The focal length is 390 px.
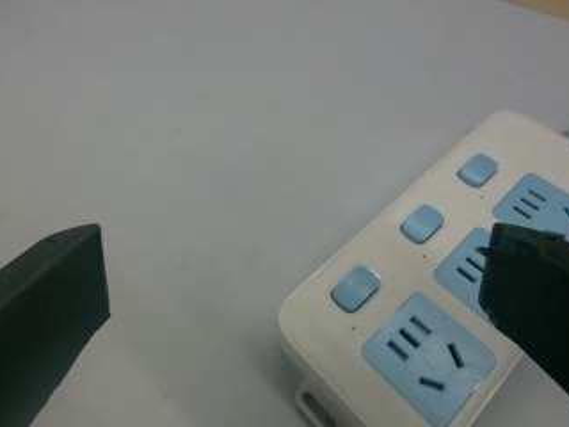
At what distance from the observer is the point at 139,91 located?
0.253m

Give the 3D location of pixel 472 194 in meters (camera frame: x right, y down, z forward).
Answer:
(0.081, -0.008, 0.174)

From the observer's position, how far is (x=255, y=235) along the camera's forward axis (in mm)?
195

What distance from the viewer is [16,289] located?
61 millimetres

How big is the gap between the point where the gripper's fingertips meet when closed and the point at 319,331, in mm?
47

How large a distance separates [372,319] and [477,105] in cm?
17.3

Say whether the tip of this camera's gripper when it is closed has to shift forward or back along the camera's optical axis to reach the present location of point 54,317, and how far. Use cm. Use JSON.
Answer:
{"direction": "back", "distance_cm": 4.4}

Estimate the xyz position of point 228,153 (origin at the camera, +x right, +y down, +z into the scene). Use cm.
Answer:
(-3.3, -3.5, 22.4)

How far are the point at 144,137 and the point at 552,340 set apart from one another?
0.711 feet

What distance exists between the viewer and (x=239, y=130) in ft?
0.768

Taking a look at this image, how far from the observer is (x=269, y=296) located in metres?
0.178

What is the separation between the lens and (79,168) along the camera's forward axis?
21.7 cm

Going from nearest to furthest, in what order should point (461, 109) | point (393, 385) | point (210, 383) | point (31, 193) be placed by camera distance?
point (393, 385) → point (210, 383) → point (31, 193) → point (461, 109)

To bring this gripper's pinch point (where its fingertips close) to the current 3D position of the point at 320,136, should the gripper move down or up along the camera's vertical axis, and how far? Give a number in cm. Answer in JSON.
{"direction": "up", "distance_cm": 5.3}

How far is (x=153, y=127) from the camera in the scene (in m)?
0.235

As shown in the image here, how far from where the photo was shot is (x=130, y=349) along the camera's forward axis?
0.163 m

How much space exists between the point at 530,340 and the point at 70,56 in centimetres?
31.8

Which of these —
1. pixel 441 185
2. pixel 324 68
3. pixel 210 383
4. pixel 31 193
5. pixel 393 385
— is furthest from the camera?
pixel 324 68

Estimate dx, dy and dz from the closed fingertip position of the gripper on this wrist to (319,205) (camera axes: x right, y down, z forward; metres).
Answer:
(0.017, -0.011, 0.093)

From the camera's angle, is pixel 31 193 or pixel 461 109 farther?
pixel 461 109

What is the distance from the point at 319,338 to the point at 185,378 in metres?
0.061

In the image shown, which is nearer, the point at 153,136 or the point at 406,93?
the point at 153,136

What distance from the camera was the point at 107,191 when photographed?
8.21 inches

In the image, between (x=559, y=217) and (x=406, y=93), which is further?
(x=406, y=93)

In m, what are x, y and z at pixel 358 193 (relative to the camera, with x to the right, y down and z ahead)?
(0.039, -0.011, 0.210)

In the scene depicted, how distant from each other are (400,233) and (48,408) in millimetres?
160

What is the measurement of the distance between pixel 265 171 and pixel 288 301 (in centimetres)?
9.2
